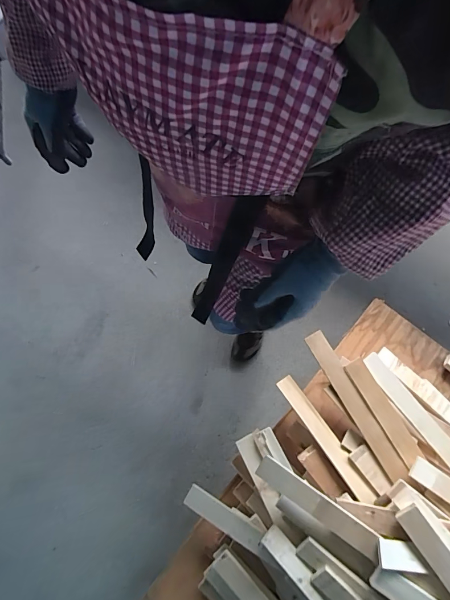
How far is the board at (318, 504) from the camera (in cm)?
73.7
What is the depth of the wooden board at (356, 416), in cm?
83.9
